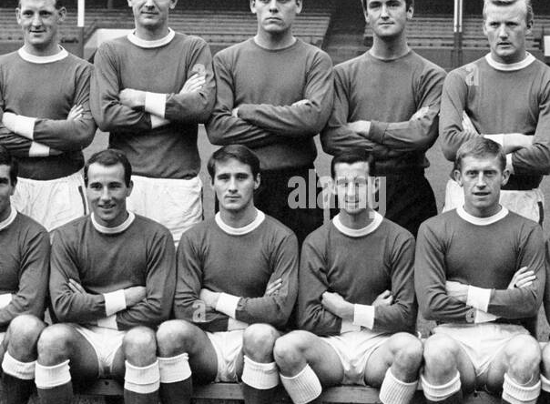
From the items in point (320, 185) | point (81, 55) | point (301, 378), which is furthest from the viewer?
point (81, 55)

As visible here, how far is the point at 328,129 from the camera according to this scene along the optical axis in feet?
19.7

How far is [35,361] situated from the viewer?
5492mm

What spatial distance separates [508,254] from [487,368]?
0.52m

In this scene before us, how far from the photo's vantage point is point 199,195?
6.17m

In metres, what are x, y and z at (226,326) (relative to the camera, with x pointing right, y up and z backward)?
(-0.22, -0.57, -5.68)

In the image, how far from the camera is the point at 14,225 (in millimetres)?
5782

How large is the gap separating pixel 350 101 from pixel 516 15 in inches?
36.9

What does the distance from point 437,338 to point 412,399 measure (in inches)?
22.4

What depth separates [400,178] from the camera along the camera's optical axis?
6.08m

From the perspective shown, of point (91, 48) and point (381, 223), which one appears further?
point (91, 48)

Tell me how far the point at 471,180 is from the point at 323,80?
997 mm

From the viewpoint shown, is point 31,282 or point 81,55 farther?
point 81,55

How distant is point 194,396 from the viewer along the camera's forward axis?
5534 millimetres

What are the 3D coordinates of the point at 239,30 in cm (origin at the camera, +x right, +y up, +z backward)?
(-90, 431, -3120)

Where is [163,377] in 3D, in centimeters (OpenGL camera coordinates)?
(-49, -77, -541)

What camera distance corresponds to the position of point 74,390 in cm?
564

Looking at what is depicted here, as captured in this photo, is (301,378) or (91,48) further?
(91,48)

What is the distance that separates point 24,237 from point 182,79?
3.59 feet

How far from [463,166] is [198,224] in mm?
1242

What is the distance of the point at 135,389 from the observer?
5.37 meters

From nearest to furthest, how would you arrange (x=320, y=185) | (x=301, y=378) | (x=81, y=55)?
(x=301, y=378) < (x=320, y=185) < (x=81, y=55)

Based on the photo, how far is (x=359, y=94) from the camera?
20.0 ft
